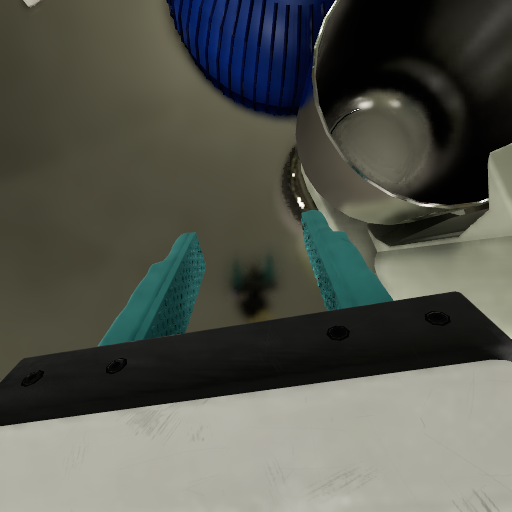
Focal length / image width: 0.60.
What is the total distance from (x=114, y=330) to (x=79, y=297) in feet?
1.223

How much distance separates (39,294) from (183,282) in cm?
38.1

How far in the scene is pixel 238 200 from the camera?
430 millimetres

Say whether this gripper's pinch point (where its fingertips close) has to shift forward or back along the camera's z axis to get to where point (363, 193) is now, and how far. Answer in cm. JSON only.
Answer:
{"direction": "forward", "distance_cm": 7.4}

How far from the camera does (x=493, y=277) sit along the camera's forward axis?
0.203 meters

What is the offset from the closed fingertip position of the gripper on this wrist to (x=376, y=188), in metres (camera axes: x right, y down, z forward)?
(0.093, -0.042, 0.051)

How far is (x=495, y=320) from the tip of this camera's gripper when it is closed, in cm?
18.1

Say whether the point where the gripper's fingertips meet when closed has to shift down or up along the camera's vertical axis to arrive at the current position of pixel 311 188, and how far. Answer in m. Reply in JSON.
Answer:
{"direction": "up", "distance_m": 0.078}

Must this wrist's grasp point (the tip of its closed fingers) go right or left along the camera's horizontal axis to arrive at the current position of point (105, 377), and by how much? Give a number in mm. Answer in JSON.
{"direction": "left", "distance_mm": 31}

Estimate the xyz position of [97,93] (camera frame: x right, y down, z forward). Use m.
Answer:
(-0.219, -0.224, 0.433)

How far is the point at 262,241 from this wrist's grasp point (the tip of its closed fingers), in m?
0.243

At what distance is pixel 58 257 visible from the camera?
1.393 ft

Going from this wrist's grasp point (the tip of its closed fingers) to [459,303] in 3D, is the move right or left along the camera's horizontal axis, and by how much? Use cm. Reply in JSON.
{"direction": "right", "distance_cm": 4.7}

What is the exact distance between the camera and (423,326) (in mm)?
64

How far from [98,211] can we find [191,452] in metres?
0.440

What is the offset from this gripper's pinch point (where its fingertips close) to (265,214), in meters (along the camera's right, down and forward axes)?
(0.015, -0.048, 0.244)

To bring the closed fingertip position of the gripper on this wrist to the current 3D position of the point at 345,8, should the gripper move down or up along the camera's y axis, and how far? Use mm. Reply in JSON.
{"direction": "up", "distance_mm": 196}

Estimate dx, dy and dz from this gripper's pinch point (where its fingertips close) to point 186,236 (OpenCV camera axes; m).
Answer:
(-0.036, -0.002, -0.010)

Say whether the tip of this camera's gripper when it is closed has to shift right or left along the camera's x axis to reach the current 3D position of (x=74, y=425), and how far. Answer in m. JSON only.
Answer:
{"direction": "left", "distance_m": 0.031}

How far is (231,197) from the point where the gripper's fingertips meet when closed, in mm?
256
